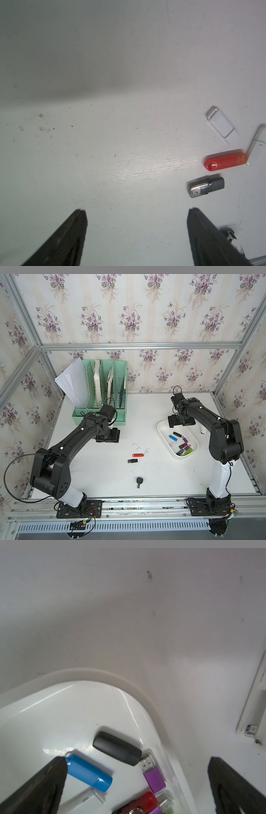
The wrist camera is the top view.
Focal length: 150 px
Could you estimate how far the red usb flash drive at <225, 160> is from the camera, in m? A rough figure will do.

About 0.21 m

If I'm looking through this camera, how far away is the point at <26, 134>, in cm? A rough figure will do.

About 18 cm

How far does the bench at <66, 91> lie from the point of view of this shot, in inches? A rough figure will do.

About 7 in

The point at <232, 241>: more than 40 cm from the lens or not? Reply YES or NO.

NO

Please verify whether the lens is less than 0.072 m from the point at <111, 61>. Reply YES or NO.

NO

